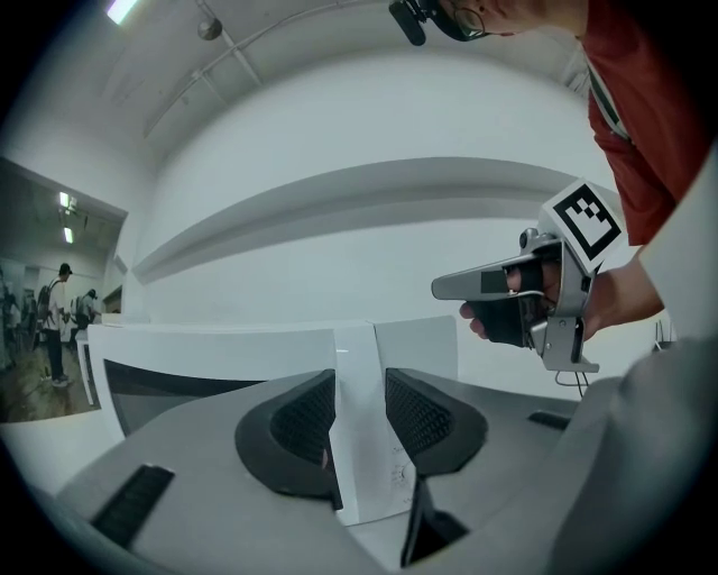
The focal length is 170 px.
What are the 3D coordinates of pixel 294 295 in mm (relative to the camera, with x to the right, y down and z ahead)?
(-261, 39, 652)

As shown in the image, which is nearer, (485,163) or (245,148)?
(485,163)

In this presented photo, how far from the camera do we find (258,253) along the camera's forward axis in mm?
710

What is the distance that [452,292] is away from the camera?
156mm

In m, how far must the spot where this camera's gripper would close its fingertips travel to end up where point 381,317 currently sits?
0.482

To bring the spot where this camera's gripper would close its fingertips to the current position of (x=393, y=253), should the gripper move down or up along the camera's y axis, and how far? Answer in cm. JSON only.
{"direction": "up", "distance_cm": 17.4}

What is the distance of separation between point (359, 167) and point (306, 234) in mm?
333

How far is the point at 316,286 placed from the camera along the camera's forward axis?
63.9cm

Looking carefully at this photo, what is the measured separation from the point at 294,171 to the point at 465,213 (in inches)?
26.28

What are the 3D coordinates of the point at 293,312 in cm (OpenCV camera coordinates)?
(-26.4, 10.6, 64.4)

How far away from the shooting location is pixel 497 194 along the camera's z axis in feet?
1.807

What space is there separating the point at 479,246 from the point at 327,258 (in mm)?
585

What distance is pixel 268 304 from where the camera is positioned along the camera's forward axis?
0.670 m

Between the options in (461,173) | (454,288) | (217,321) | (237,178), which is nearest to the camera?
(454,288)

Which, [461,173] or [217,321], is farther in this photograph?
[217,321]

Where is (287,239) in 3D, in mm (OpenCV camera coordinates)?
(-312, -202, 687)

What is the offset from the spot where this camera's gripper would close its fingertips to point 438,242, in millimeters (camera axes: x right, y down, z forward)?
(279, -216, 469)

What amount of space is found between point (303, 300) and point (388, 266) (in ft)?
1.150

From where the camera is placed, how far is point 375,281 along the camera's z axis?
0.602 metres

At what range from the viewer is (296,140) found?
1.833ft

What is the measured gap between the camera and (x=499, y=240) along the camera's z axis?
534 millimetres

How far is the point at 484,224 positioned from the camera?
552mm

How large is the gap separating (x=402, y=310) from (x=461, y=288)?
0.435 metres

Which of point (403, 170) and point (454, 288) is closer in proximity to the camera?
point (454, 288)

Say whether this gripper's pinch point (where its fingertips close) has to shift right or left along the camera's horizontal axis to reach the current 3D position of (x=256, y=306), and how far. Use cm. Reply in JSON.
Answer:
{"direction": "left", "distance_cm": 46.7}

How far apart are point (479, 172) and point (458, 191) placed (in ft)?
0.376

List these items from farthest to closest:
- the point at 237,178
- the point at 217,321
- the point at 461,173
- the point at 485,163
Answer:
1. the point at 217,321
2. the point at 237,178
3. the point at 461,173
4. the point at 485,163
